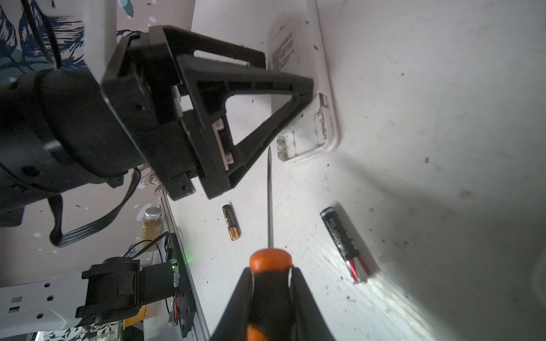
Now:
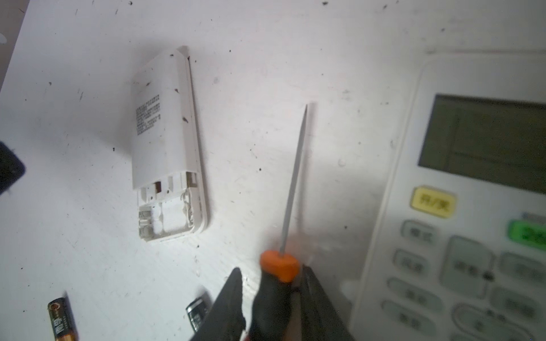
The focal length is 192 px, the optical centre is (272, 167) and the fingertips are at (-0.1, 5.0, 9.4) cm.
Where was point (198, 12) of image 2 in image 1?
out of view
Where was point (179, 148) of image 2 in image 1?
[311, 73]
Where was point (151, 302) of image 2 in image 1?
[286, 213]
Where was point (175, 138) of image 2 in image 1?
[307, 65]
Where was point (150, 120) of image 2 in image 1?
[285, 58]
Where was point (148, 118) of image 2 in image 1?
[283, 56]
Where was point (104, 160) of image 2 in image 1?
[245, 111]
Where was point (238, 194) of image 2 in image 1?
[373, 107]
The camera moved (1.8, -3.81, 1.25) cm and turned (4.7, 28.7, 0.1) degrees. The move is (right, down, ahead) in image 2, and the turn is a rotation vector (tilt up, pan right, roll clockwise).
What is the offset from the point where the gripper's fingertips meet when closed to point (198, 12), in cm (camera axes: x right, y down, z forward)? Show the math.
Same point in image 1: out of view, so can't triangulate
Depth by eye ≈ 15.0 cm
Right of the camera ≈ -5.8 cm
Down from the camera ≈ -11.4 cm
From the fingertips = (right, down, depth) − fingertips = (-5.8, -11.4, 15.0) − (-0.1, 5.0, 9.4) = (-5.7, -16.4, 5.6) cm
If I closed now, would that point be between the fingertips? no
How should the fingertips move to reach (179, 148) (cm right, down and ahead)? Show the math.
Same point in image 1: (311, 73)
Lens distortion: small
With the camera's turn undone = (311, 73) rotated by (-4.7, -28.7, -0.1) degrees = (213, 90)
Disparity in y = 90 − 148 = -58 px
Pixels from centre = 90 − 167 = -77 px
Depth = (focal length × move down − pixels from centre × move ahead) ÷ disparity = (192 × (-3.81) − (-77) × 1.25) ÷ (-58) = (-731.52 − (-96.25)) ÷ (-58) = -635.27 ÷ (-58) = 11.0 cm
Right of the camera = (x − centre x) × depth ÷ focal length = (179 − 272) × 11.0 ÷ 192 = -5.3 cm
Down from the camera = (y − centre y) × depth ÷ focal length = (148 − 167) × 11.0 ÷ 192 = -1.1 cm
From the fingertips = (right, down, depth) − fingertips = (-5.3, -1.1, 11.0) − (-0.1, 5.0, 9.4) = (-5.2, -6.1, 1.6) cm
If I closed now, would that point be between the fingertips? no
